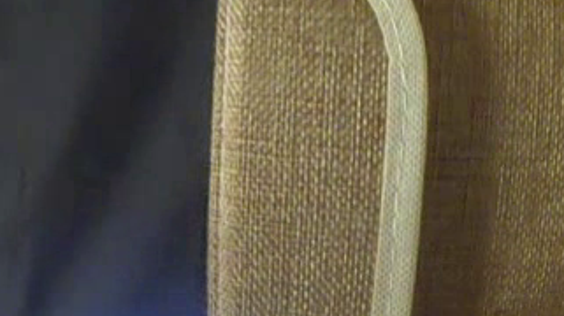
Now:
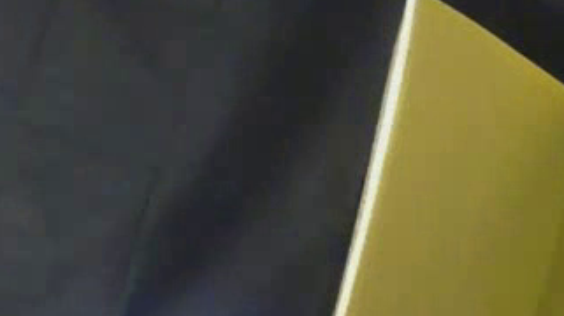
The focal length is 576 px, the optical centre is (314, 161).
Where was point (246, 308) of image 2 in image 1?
[134, 272]
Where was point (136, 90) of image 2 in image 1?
out of view
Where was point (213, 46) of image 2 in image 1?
[56, 33]
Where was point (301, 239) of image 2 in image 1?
[168, 202]
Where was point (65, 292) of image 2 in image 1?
out of view
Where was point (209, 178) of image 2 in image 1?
[74, 157]
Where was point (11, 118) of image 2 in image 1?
out of view
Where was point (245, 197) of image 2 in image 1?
[109, 170]
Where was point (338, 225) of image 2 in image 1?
[199, 184]
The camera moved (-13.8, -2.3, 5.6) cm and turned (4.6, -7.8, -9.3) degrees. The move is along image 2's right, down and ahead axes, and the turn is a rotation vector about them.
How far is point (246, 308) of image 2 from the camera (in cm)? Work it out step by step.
Same point in image 1: (134, 272)
Lens distortion: too large to triangulate
Depth by eye ≈ 115.6 cm
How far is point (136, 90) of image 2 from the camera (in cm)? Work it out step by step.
Same point in image 1: out of view, so can't triangulate
Depth by eye ≈ 121.0 cm
